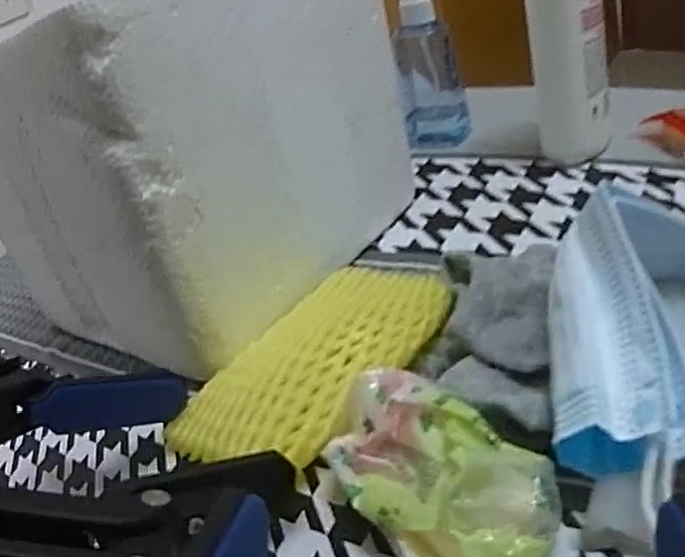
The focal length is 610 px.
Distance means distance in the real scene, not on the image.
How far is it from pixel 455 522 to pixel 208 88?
0.559 ft

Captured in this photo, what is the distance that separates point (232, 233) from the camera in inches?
9.34

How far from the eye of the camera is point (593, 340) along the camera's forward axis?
158 mm

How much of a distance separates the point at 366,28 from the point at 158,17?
0.122m

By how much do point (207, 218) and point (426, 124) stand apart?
9.22 inches

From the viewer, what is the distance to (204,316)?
232mm

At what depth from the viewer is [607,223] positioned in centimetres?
17.1

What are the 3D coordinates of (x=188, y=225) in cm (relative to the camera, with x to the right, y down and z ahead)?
(-5.7, -2.0, 22.0)

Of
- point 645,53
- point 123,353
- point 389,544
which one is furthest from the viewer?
point 645,53

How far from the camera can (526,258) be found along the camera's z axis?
9.00 inches

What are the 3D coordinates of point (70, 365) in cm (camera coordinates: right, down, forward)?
(-14.7, 4.2, 30.1)

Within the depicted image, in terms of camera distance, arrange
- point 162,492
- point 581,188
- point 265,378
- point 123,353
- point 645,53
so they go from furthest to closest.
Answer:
point 645,53
point 581,188
point 123,353
point 265,378
point 162,492

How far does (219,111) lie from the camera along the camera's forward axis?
0.222 m

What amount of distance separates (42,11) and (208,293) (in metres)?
1.223

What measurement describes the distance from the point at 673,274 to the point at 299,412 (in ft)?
0.457

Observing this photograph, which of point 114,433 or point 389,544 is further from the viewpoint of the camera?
point 114,433

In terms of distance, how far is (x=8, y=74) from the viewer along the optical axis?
20.9cm

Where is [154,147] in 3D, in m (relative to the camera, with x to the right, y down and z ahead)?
(-0.066, -0.045, 0.202)

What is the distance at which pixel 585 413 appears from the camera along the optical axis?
14.1 centimetres

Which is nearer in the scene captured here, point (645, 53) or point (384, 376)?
point (384, 376)

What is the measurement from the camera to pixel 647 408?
13.8 centimetres

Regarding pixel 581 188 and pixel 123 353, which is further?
pixel 581 188

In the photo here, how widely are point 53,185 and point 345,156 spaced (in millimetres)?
135
